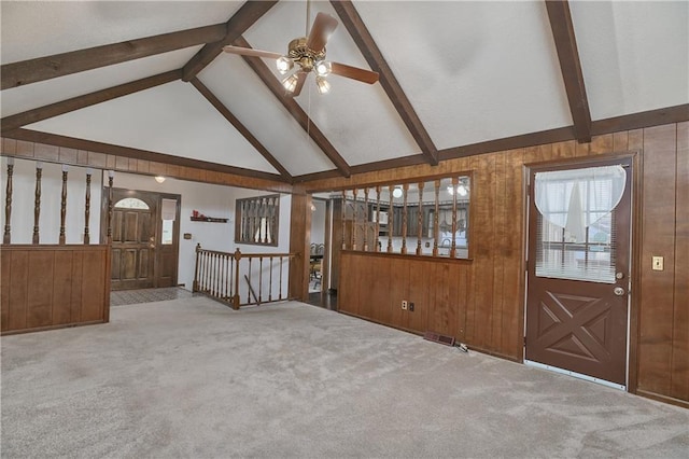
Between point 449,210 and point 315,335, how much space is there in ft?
14.6

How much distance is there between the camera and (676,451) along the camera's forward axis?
7.09 feet

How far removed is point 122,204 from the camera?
279 inches

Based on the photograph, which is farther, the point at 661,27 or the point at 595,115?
the point at 595,115

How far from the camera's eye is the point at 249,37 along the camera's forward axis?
4035 mm

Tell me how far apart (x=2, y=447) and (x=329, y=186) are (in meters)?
4.86

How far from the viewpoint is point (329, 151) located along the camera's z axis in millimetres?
5281

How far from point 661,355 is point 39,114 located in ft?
22.5

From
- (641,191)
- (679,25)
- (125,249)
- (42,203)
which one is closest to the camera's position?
(679,25)

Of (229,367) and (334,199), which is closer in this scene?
(229,367)

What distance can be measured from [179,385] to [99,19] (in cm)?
302

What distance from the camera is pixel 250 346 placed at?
3912 millimetres

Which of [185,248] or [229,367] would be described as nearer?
[229,367]

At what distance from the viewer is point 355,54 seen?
3635mm

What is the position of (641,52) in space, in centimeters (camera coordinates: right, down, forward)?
(228, -136, 262)

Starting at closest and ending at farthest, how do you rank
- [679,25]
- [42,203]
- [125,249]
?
[679,25]
[42,203]
[125,249]

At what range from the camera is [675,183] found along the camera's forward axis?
9.30 feet

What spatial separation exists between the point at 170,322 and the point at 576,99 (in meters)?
5.42

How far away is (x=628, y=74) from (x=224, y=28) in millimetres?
3871

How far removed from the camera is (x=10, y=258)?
410cm

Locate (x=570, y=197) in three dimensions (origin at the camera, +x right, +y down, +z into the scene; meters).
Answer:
(2.27, -0.32, 3.42)

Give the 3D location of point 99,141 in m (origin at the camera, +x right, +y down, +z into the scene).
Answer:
(-3.26, -1.17, 4.53)

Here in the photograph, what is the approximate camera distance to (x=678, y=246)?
2.82 m
